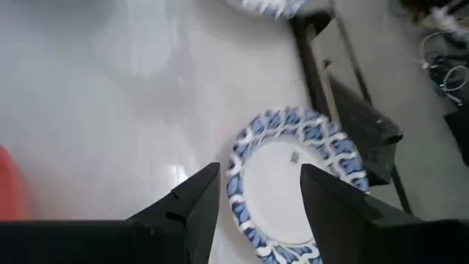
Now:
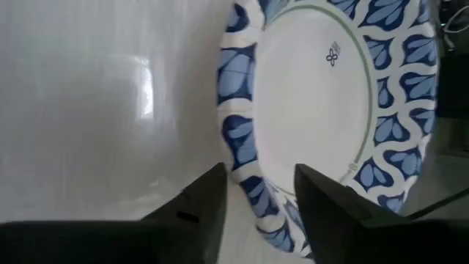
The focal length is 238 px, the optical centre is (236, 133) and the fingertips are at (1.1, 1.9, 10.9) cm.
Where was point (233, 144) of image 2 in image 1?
[237, 214]
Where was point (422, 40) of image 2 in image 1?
[338, 142]
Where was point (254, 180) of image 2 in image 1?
[250, 228]
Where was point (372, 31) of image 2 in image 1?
[312, 141]
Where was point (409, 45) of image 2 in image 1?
[334, 145]
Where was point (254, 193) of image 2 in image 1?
[250, 235]
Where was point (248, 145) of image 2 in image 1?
[243, 214]
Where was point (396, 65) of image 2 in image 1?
[333, 156]
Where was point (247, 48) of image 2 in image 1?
[236, 174]
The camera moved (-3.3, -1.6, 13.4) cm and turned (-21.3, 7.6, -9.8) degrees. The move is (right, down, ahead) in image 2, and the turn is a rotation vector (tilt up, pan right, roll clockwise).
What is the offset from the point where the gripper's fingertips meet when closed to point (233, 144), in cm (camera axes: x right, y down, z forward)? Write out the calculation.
In image 1: (237, 214)
Lens distortion: small
Corrected for the turn = (237, 214) rotated by (21.3, -7.6, 9.8) degrees = (200, 120)
Parallax in x = 200 - 233 = -33 px
Pixels from centre = 200 - 236 = -36 px
Depth = (focal length · move right - pixels from centre · move ahead) / parallax = (238 · (-3.3) - (-36) · 13.4) / (-33) = (-785.4 - (-482.4)) / (-33) = -303 / (-33) = 9.2 cm
Right of the camera = (x - centre x) · depth / focal length = (233 - 236) · 9.2 / 238 = -0.1 cm
Down from the camera = (y - centre y) · depth / focal length = (144 - 133) · 9.2 / 238 = 0.4 cm
From the fingertips = (right, down, depth) - fingertips = (-0.1, 0.4, 9.2) - (1.1, 1.9, 10.9) = (-1.2, -1.5, -1.7) cm
If I closed now, would that point be between the fingertips? no
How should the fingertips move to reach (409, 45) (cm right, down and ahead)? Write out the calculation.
In image 1: (334, 145)
Lens distortion: small
Corrected for the turn = (334, 145) rotated by (21.3, -7.6, 9.8) degrees = (306, 70)
Parallax in x = 306 - 409 = -103 px
Pixels from centre = 306 - 236 = 70 px
Depth = (focal length · move right - pixels from centre · move ahead) / parallax = (238 · (-3.3) - 70 · 13.4) / (-103) = (-785.4 - 938) / (-103) = -1723.4 / (-103) = 16.7 cm
Right of the camera ≈ 12.3 cm
Down from the camera ≈ -6.2 cm
From the fingertips = (right, down, depth) - fingertips = (12.3, -6.2, 16.7) - (1.1, 1.9, 10.9) = (11.2, -8.1, 5.8) cm
If I closed now, would that point be between the fingertips? no
